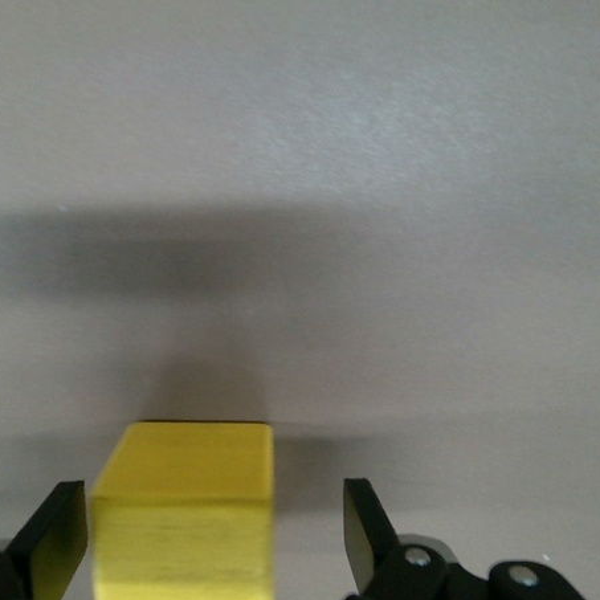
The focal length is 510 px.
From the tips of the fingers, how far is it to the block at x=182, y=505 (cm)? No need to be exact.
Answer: Distance is 3 centimeters.
